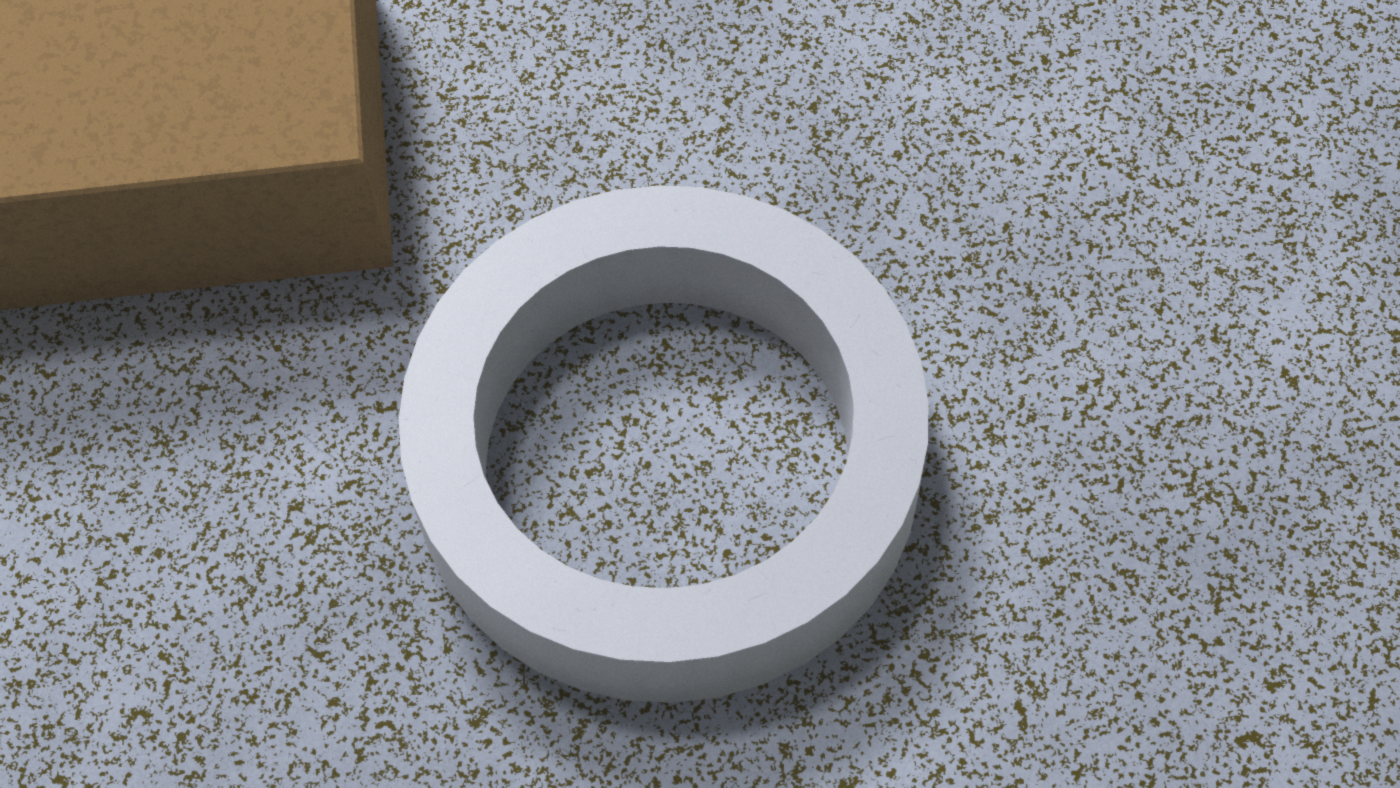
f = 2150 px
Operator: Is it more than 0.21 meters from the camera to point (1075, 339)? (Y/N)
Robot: Y
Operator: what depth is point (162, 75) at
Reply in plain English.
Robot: Point (162, 75) has a depth from the camera of 0.445 meters.
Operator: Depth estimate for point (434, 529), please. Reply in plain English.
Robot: Point (434, 529) is at a depth of 0.419 meters.
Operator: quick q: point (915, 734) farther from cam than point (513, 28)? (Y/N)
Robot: N
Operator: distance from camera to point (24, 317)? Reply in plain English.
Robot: Measured from the camera, point (24, 317) is 0.469 meters away.
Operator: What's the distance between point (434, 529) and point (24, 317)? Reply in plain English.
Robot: The 3D distance between point (434, 529) and point (24, 317) comes to 0.116 meters.
